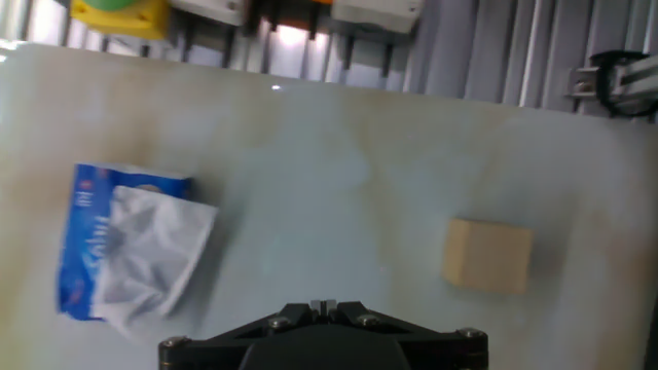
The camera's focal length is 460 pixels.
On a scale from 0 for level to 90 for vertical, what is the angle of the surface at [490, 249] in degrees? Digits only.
2

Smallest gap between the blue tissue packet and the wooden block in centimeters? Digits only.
24.8

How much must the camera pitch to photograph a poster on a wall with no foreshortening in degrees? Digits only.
88

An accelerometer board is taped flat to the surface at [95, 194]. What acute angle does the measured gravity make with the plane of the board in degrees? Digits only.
81

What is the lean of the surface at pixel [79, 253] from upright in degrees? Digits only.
65

